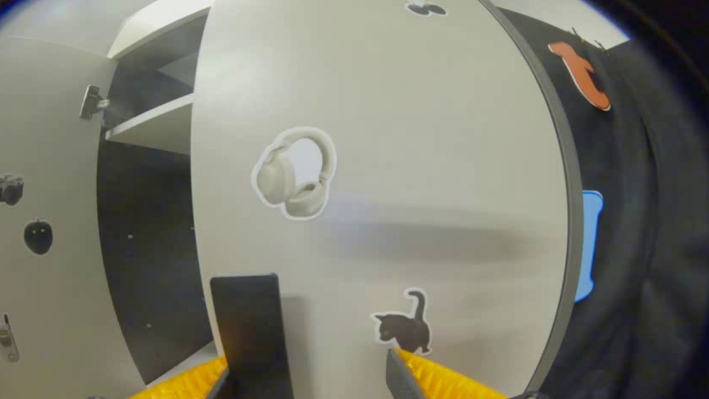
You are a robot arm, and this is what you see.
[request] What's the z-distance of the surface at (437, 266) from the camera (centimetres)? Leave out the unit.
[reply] 15
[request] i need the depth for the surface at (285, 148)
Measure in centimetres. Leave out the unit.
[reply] 15
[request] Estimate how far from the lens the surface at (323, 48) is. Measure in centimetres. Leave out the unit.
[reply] 16
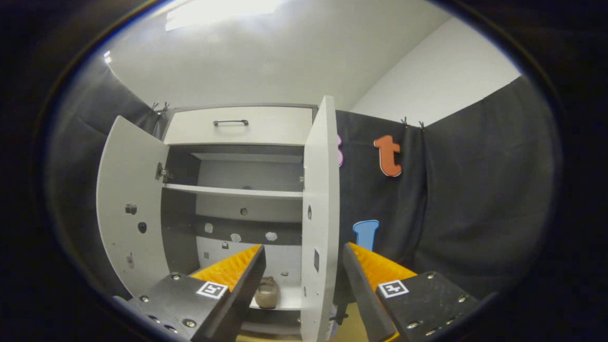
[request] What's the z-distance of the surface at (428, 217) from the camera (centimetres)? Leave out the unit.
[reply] 70
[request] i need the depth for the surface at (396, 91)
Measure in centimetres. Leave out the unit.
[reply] 141
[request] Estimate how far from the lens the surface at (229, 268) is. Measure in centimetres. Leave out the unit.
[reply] 10
